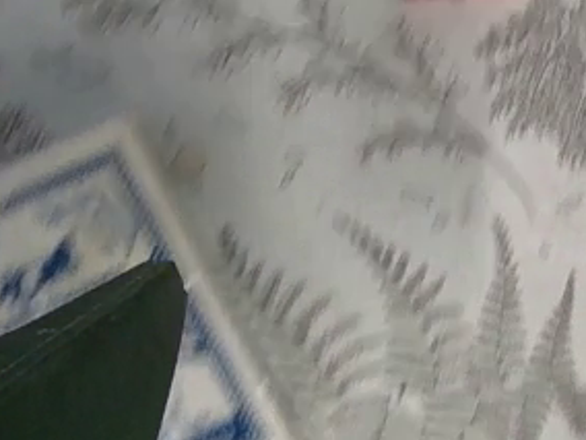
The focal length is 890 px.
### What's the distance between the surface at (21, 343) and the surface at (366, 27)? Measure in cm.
about 14.0 centimeters

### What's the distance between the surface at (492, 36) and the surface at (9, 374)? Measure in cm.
about 16.5 centimeters

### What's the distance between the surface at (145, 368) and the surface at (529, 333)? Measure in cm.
about 13.8 centimeters

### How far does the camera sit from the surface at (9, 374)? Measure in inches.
about 3.9 inches

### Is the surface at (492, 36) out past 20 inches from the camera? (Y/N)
N

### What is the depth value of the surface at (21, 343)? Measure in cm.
about 11.0 centimeters

